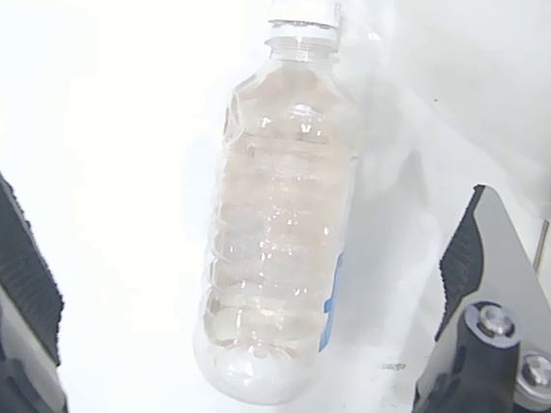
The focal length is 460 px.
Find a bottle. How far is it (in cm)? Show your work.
Location: (290, 122)
Endpoints: (218, 187), (348, 205)
Size in the image = sqrt((348 - 218)^2 + (205 - 187)^2) = 131 px
Actual size: about 5.6 cm
Distance = focal length * actual size / size in the image = 460 * 5.6 / 131 = 19.7 cm
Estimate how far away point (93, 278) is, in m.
0.268
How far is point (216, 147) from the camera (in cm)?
24.6
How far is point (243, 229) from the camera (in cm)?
19.2
